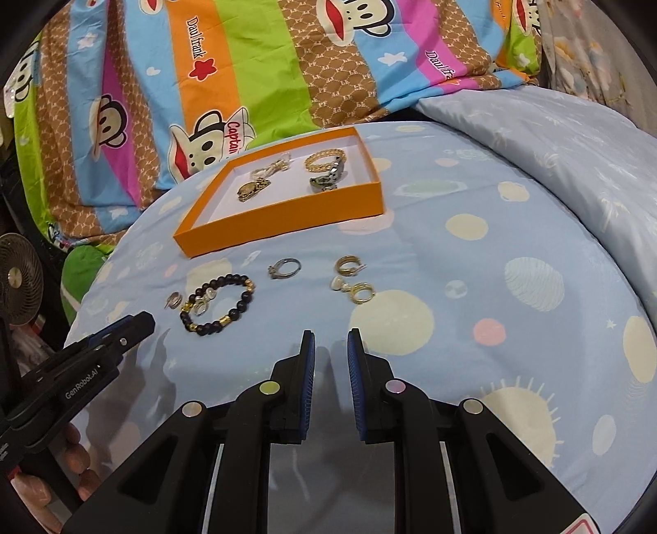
line length point (524, 256) to the orange box at (283, 217): 20 centimeters
which nearer the orange box at (283, 217) or point (386, 374): point (386, 374)
extra depth of point (285, 94) over point (412, 192): 20 centimeters
